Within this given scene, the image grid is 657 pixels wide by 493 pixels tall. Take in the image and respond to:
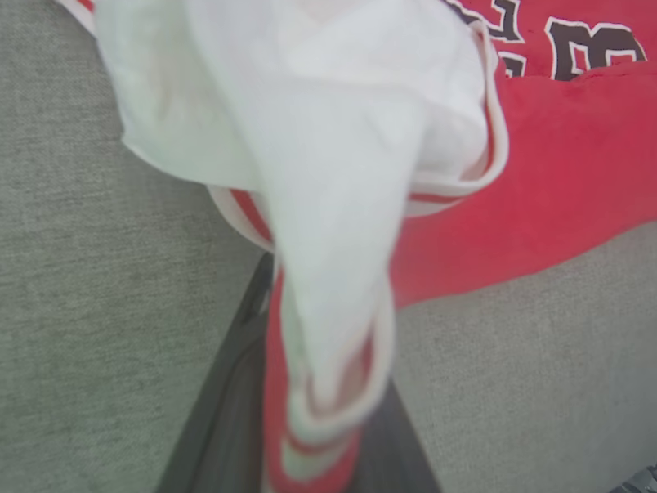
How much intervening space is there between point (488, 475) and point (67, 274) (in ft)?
0.609

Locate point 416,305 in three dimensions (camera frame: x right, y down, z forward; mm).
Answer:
(36, 24, 167)

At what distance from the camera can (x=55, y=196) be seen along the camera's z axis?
0.124m

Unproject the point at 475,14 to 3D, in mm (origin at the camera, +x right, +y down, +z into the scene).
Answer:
(67, -106, 178)

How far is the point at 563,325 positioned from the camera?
0.641ft

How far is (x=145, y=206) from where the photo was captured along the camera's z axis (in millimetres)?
133

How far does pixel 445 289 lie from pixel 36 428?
5.92 inches

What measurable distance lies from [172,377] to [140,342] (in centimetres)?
1.6

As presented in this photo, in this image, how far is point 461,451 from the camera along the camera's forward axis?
0.173m

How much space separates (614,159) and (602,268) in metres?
0.055

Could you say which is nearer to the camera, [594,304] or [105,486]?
[105,486]

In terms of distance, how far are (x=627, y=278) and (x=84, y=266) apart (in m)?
0.251

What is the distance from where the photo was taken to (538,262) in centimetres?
18.2

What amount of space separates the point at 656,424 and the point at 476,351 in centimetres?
14.4

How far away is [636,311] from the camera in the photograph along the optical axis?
215 mm

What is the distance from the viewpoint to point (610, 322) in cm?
20.8

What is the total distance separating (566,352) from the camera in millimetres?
197

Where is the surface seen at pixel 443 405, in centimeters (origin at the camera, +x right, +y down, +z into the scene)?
(4.8, 6.6, 17.1)

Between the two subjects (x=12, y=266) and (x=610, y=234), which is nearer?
(x=12, y=266)

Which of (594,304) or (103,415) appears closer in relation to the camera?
(103,415)

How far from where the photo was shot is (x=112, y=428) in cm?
12.7
